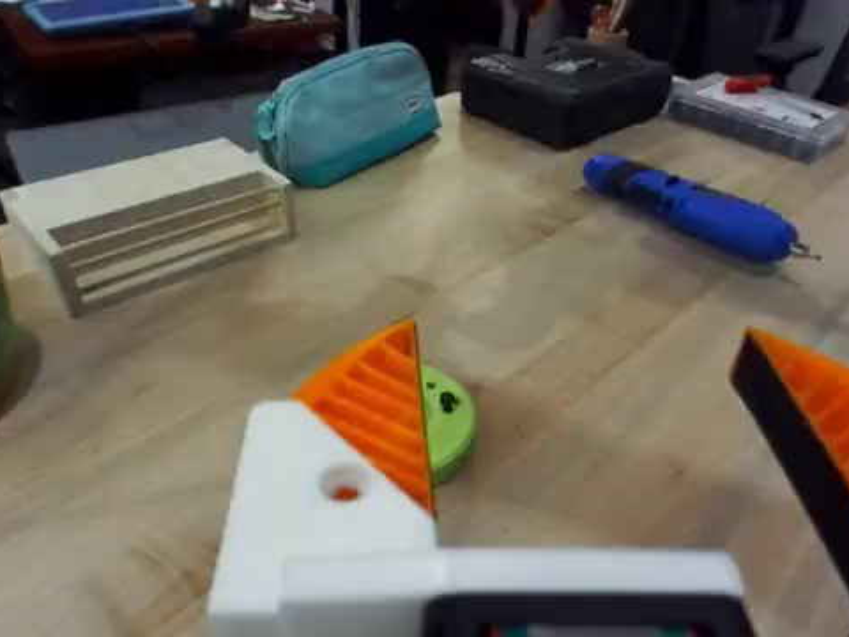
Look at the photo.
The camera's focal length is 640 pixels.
Does the screwdriver have a width larger than 6.6 centimeters? Yes or no?

no

Length of the screwdriver (longest side)?

around 21.3 centimeters

depth of the black case at (570,96)

around 70.2 centimeters

Give me the range from the camera to the teal pouch.

around 63.2 centimeters

